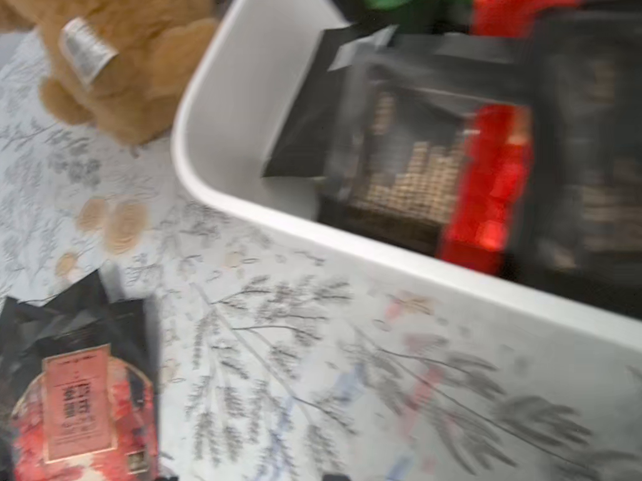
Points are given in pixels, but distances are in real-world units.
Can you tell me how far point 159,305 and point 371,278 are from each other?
12.3 cm

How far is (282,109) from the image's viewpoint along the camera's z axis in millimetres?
242

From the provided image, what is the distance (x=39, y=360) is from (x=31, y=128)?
261 millimetres

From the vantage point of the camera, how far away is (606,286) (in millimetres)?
133

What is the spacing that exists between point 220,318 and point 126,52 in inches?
5.56

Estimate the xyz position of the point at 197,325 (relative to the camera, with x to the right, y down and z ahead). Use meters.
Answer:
(-0.067, 0.043, 0.218)

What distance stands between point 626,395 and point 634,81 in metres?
0.092

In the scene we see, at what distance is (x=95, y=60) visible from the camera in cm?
21.1

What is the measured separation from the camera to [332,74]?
22.4 centimetres

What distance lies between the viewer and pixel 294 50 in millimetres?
241

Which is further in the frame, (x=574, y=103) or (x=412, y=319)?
(x=412, y=319)

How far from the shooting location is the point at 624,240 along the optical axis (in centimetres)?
12.9

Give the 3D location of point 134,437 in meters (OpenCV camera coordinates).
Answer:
(-0.094, 0.093, 0.196)

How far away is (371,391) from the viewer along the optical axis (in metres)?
0.177

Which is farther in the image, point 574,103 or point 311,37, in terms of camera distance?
point 311,37

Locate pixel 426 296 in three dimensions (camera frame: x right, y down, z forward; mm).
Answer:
(42, 22, 187)

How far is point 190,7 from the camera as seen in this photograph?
23.5 cm

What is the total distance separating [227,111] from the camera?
21.0cm

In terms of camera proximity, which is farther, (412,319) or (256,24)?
(256,24)

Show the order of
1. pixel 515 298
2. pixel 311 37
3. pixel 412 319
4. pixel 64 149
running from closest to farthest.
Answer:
pixel 515 298 < pixel 412 319 < pixel 311 37 < pixel 64 149

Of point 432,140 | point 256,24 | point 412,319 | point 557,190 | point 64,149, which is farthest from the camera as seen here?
point 64,149

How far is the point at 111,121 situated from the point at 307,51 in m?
0.130
